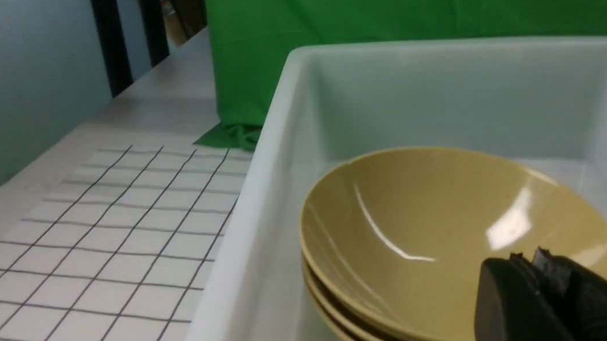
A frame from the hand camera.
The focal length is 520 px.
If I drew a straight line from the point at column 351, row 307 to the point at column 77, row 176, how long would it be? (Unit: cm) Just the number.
54.1
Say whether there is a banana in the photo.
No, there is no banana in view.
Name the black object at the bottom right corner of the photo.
It looks like part of the gripper holding or carrying the camera.
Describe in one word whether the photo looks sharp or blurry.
Blurry
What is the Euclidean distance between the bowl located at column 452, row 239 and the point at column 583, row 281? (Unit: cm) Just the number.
36.0
